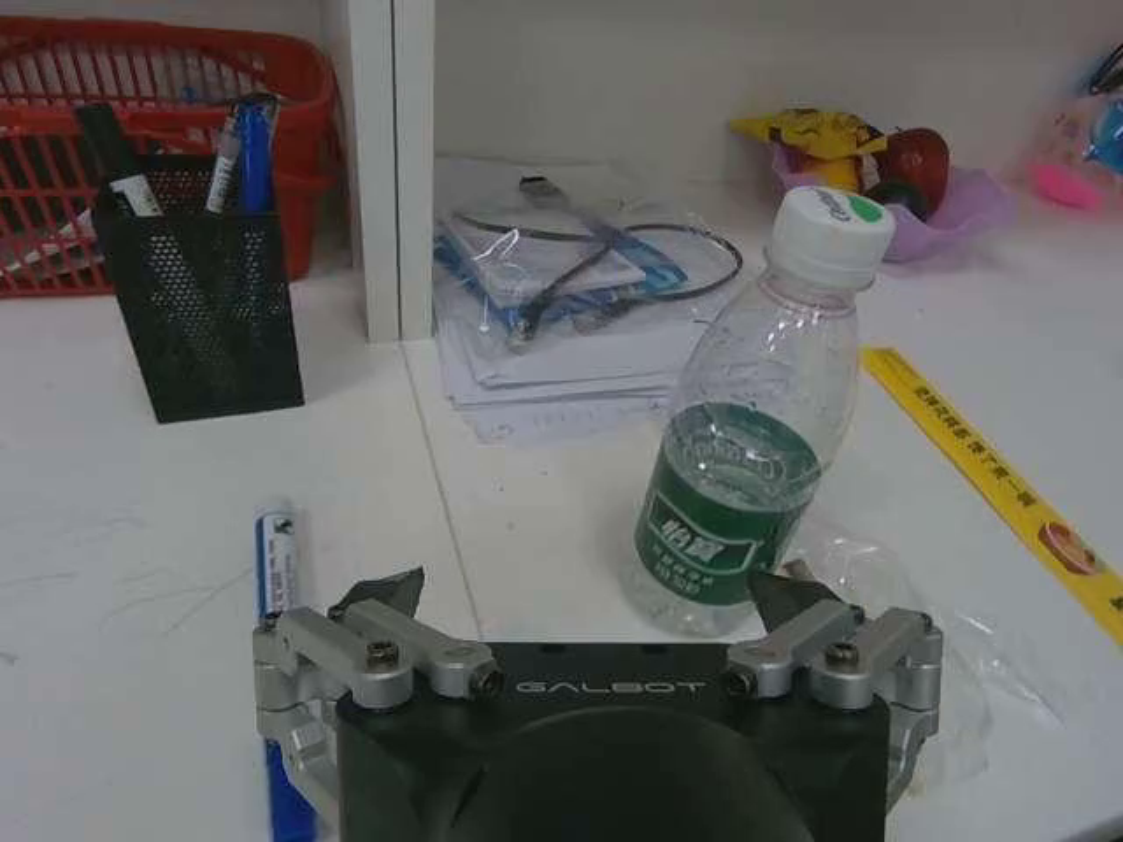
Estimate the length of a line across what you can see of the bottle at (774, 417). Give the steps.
Real size ~ 5.9 cm
Opposite edges: (683, 372), (835, 448)
Size in pixels = sqrt((835 - 683)**2 + (448 - 372)**2) = 170 px
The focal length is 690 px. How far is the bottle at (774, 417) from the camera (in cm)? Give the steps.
Distance = focal length * real size / size in pixels = 690 * 5.9 / 170 = 23.9 cm
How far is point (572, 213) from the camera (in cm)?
51.8
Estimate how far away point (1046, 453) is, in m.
0.421
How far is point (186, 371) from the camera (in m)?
0.330
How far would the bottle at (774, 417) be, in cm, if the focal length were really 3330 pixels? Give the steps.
Distance = focal length * real size / size in pixels = 3330 * 5.9 / 170 = 115.6 cm
